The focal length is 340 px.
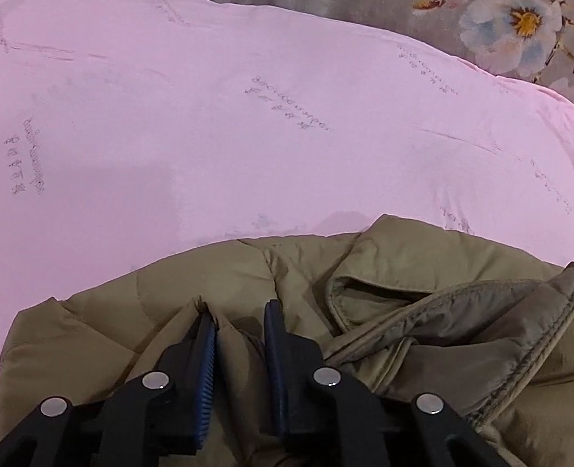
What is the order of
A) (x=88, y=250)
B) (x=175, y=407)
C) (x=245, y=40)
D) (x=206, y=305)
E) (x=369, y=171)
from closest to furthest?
(x=175, y=407), (x=206, y=305), (x=88, y=250), (x=369, y=171), (x=245, y=40)

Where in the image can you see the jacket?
(517, 365)

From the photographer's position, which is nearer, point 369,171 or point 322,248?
point 322,248

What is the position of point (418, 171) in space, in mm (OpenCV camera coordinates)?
(116, -53, 277)

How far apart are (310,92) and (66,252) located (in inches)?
10.39

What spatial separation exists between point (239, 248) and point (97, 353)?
0.079m

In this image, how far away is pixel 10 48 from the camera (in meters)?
0.225

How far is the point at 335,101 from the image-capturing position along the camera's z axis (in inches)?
12.46

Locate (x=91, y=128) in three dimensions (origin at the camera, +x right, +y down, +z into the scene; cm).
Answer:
(-14.6, -8.0, 21.7)

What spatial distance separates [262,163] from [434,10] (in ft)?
1.497

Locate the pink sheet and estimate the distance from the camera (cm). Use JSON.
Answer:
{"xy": [186, 145], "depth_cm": 23.0}

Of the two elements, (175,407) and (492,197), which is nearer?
(175,407)

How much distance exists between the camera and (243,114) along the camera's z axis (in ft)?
0.889

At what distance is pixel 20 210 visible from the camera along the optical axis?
0.528ft

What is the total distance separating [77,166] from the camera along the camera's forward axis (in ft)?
0.634

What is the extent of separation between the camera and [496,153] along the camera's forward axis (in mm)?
329

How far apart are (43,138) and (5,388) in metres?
0.195

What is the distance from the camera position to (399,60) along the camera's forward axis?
0.389 m

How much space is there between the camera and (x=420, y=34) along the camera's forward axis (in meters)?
0.476
